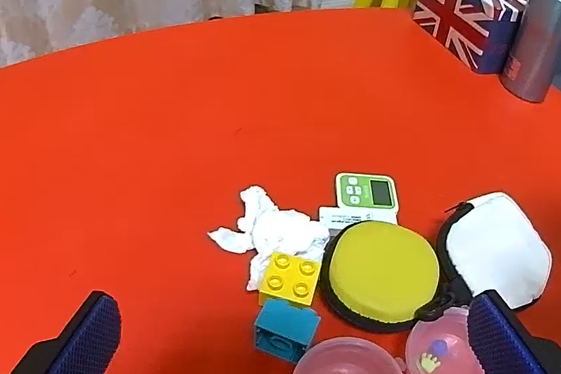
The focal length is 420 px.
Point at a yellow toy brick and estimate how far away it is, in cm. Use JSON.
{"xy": [287, 279], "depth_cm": 24.8}
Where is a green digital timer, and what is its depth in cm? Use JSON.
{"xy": [365, 191], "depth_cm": 32.2}
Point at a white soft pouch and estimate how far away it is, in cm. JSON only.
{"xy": [495, 246], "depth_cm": 25.8}
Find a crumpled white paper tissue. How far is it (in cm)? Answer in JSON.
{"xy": [265, 227], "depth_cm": 27.6}
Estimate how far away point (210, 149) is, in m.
0.35
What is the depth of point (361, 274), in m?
0.24
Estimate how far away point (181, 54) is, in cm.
46.5
